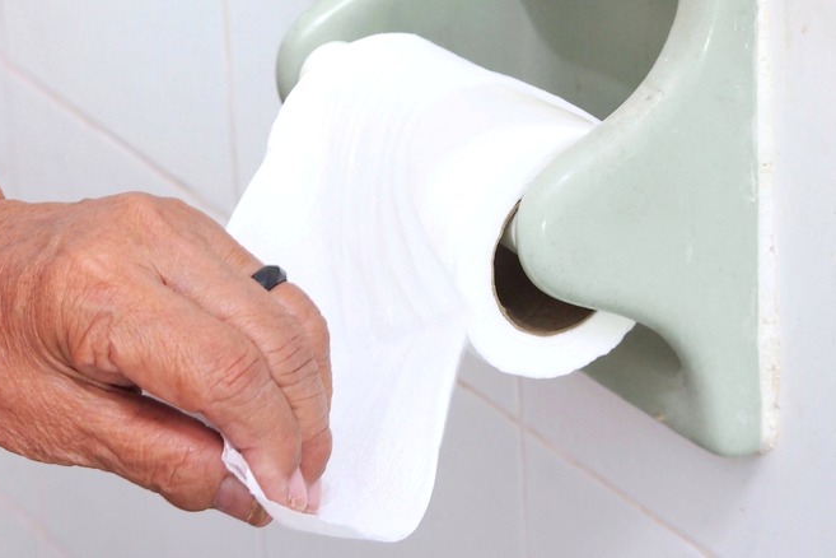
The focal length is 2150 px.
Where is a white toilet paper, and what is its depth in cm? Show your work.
Position in the image: (404, 256)
Edge pixels: (384, 539), (419, 38)
Apparent size = sqrt((419 - 384)**2 + (539 - 38)**2) = 502 px
Actual size ~ 16.0 cm
Distance from the camera = focal length * actual size / apparent size = 2150 * 16.0 / 502 = 68.5 cm
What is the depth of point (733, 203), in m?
0.680
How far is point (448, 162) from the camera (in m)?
0.664
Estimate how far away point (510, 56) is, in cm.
76.4
